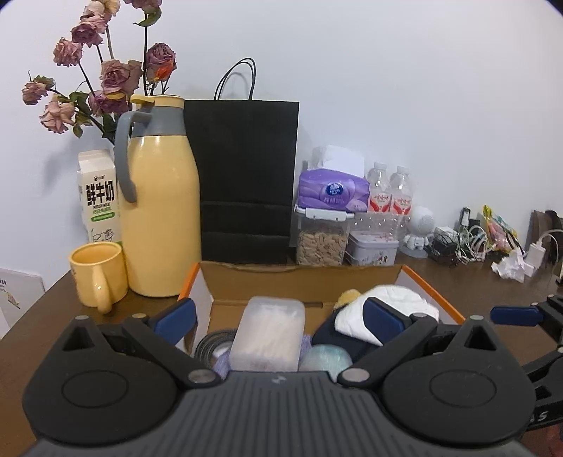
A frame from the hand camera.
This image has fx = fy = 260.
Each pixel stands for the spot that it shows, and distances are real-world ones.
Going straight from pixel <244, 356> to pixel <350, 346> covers 11.5 cm.
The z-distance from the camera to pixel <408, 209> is 59.9 cm.
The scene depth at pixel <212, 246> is 52.1 cm.
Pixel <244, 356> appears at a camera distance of 21.8 cm.
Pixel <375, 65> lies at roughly 52.5 cm from the camera.
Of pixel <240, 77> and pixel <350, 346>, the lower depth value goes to pixel <350, 346>.
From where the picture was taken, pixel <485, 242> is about 61.2 cm away.
